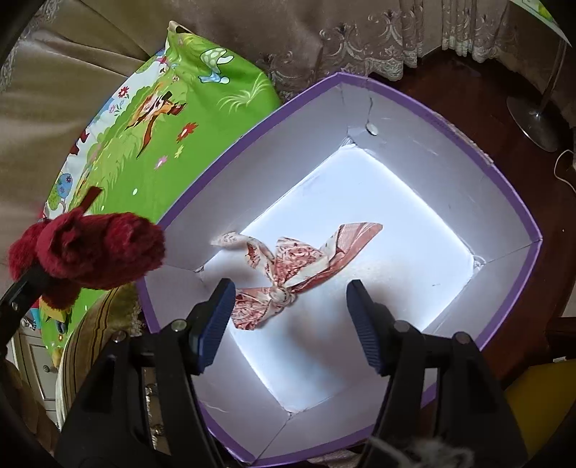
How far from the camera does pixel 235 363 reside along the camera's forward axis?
8.37 inches

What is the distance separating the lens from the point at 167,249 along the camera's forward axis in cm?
21.7

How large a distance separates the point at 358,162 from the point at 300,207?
0.094m

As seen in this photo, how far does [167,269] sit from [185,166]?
12.1 centimetres

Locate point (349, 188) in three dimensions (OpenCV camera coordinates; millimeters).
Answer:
(71, -43, 263)

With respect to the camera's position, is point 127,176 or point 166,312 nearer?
point 166,312

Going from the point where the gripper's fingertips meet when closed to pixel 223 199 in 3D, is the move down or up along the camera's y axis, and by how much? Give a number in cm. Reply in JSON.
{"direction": "up", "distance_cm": 6.2}

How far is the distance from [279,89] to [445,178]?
2.191ft

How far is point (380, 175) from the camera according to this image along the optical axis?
0.254 metres

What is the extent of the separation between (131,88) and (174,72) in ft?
0.867

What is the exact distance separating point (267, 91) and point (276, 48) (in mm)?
496

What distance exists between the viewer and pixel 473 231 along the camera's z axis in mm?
169

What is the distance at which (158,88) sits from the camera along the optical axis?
37.3cm

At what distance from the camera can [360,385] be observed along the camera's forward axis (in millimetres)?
174

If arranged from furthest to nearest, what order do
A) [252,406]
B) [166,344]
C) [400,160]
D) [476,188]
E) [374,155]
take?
1. [374,155]
2. [400,160]
3. [252,406]
4. [476,188]
5. [166,344]

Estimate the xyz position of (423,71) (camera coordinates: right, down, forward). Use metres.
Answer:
(0.739, -0.856, 0.857)

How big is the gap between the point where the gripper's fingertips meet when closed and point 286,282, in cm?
11.4

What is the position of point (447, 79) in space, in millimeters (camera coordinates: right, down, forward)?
(875, -814, 807)

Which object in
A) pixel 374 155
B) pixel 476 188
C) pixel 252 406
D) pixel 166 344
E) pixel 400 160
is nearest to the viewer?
pixel 166 344

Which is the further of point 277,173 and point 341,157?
point 341,157

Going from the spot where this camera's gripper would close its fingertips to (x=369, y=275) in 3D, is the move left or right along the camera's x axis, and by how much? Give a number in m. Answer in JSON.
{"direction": "right", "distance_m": 0.082}

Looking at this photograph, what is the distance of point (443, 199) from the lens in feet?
0.633

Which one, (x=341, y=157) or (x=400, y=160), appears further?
(x=341, y=157)

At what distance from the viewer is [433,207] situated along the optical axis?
218 mm

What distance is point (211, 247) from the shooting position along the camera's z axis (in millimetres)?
265

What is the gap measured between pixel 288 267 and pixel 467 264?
20.9cm

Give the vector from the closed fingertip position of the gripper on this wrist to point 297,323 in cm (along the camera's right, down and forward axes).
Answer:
(0.5, 7.2, 9.7)
